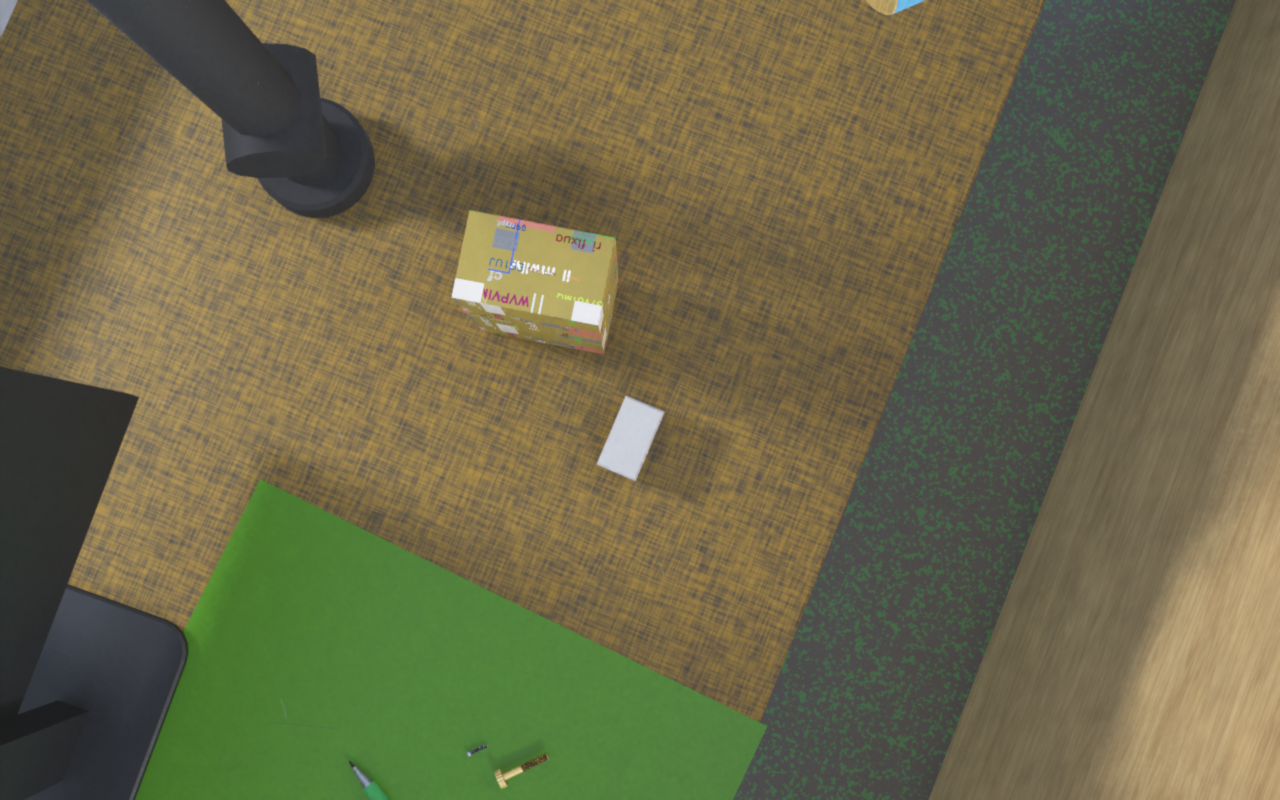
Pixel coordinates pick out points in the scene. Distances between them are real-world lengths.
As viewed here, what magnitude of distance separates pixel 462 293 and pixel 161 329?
1.027 ft

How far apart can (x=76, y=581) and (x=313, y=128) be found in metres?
0.410

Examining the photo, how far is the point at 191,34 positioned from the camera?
0.702 metres

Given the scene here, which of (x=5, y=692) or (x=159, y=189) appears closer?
(x=5, y=692)

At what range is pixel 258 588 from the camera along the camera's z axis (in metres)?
1.023

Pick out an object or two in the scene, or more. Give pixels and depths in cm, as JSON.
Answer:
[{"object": "block", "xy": [630, 438], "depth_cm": 99.8}, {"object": "box", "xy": [537, 281], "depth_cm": 86.5}]

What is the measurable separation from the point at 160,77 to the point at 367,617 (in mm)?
459

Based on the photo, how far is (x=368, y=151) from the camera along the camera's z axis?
3.347 ft

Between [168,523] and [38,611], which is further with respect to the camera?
[168,523]

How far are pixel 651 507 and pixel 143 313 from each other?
0.427 m

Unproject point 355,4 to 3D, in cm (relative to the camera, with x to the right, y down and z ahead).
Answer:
(-22.8, -31.7, 105.8)

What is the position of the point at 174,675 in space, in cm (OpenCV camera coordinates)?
(-35.5, 21.0, 100.7)

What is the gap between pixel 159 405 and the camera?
1033 mm

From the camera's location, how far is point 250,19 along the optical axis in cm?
105.7

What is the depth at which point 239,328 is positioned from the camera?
1.038 meters

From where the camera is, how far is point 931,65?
41.62 inches

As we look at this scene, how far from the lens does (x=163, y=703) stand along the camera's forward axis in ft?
3.300

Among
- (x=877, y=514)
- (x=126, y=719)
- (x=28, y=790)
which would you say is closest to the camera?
(x=28, y=790)
